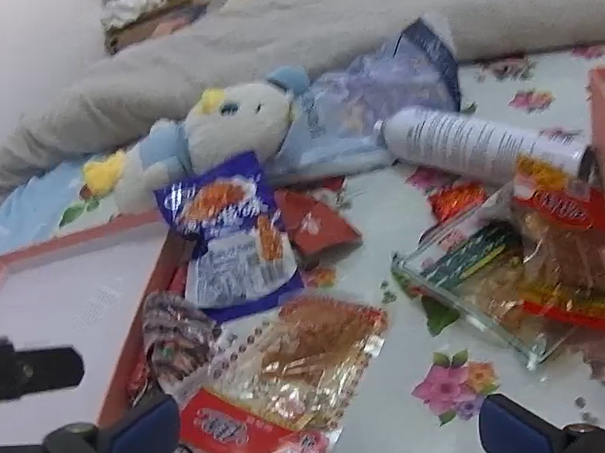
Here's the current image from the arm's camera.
**From the white tube located at (456,142), in which camera directions and by how much does the blue packet located at (240,272) lie? Left/right, up/down, forward/back please.
A: left by 7.8 inches, up by 4.8 inches and back by 0.3 inches B: right by 7.8 inches, down by 4.8 inches and back by 0.3 inches C: right by 7.8 inches, up by 4.8 inches and back by 0.3 inches D: left by 7.8 inches, down by 4.8 inches and back by 0.3 inches**
D

**The plush toy located at (240,118) stays put; if you carried the white tube located at (456,142) there, would you move it right or left across the image?
A: left B: right**
A

**If the plush toy located at (240,118) were slid to the blue packet located at (240,272), which way would it move in the image, down or up?
A: down B: up**
A

**Is the blue packet located at (240,272) wider than 2.4 inches across?
A: No B: Yes**
B

